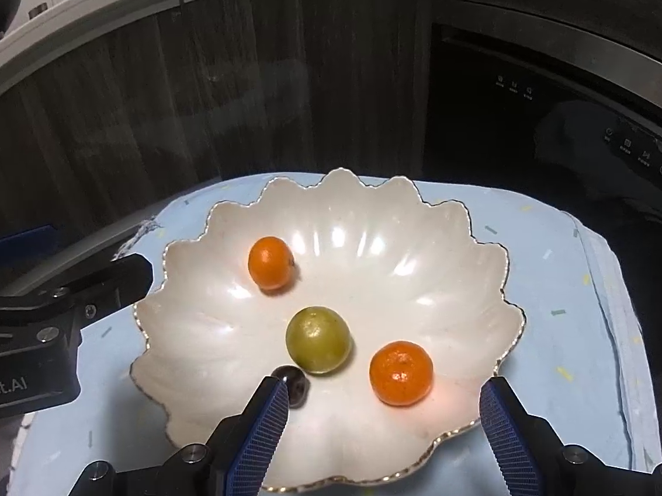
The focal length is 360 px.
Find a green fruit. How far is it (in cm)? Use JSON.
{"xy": [318, 338], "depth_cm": 24.3}
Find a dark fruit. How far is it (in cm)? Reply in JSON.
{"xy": [296, 383], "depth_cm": 23.9}
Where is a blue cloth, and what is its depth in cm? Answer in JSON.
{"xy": [554, 291], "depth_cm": 31.6}
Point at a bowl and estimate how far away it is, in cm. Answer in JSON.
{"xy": [191, 343], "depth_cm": 26.2}
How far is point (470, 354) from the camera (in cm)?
24.9
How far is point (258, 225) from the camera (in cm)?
32.7
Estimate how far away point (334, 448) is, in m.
0.22
